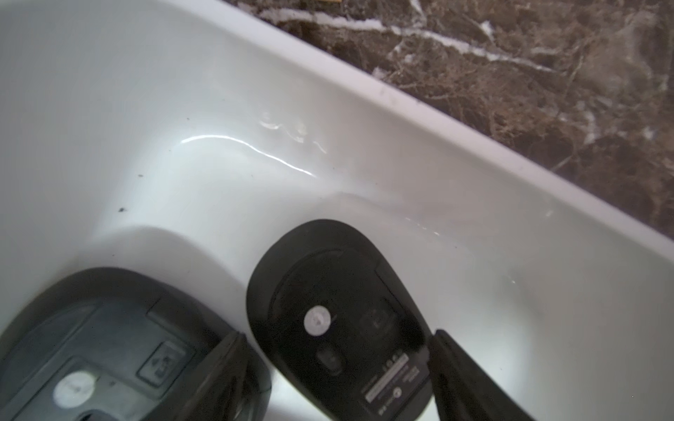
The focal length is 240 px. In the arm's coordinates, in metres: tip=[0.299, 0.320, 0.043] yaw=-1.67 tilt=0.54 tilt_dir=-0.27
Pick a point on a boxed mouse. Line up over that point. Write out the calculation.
Boxed mouse: pixel (342, 320)
Where the gripper would land: (335, 345)
Error right in the image ≈ 0.002 m
Error up in the image ≈ 0.009 m
Image right, in the arm's axes = (cos(yaw), sin(yaw)) = (cos(-1.67), sin(-1.67)) = (-0.099, -0.995)
Image up, in the arm's axes = (-sin(yaw), cos(yaw)) = (0.995, -0.099)
Move = error right * image right + error up * image up = 0.002 * (-0.099, -0.995) + 0.009 * (0.995, -0.099) = (0.009, -0.003) m
Target = tip + move = (0.299, 0.320) + (0.009, -0.003) = (0.308, 0.317) m
Distance to move = sqrt(0.009^2 + (-0.003)^2) = 0.009 m
Already lined up (within 0.02 m)? 0.009 < 0.02, so yes
